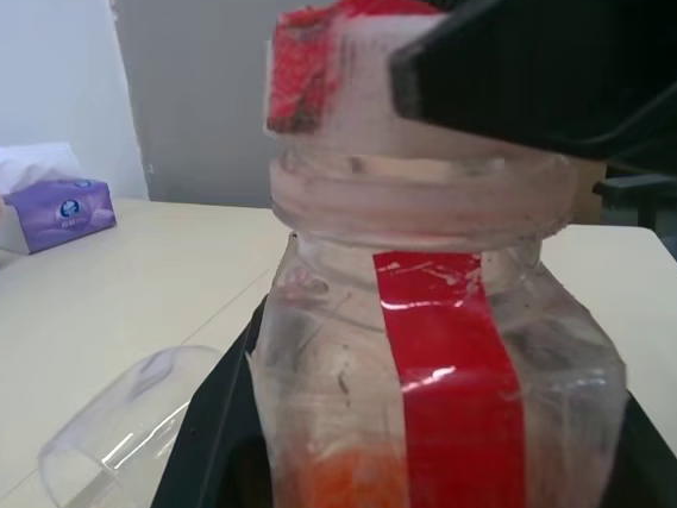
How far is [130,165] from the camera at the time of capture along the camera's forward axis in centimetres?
83.3

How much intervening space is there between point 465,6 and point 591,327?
0.048 meters

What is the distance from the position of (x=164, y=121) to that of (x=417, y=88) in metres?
0.837

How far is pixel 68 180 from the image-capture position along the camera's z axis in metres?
0.628

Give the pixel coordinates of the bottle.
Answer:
(442, 406)

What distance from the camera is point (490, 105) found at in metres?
0.062

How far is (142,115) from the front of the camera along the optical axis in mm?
819

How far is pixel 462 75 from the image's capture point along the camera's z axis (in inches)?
2.38

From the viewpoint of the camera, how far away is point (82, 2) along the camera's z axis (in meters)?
0.729

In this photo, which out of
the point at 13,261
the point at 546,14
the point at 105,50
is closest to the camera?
the point at 546,14

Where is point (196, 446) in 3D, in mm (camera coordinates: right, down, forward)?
(-18, 25, 61)

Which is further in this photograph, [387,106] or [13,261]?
[13,261]

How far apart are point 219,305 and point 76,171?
37.3 cm

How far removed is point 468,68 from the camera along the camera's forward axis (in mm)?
60

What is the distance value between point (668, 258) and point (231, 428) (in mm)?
585

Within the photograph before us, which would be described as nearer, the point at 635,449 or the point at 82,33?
the point at 635,449

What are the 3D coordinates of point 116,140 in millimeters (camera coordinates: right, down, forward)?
(-378, -193, 803)

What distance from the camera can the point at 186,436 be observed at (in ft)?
0.208
